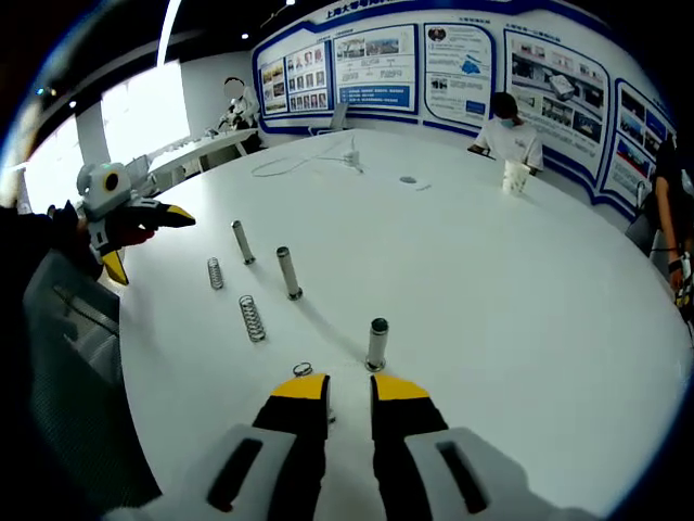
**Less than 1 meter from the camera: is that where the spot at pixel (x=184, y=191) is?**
Yes

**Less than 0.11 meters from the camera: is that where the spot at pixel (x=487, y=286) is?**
No

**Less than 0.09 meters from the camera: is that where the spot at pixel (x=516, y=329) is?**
No

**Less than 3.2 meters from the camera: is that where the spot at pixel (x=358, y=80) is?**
Yes

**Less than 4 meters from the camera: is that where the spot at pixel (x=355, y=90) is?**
Yes

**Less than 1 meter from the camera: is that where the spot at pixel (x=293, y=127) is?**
No

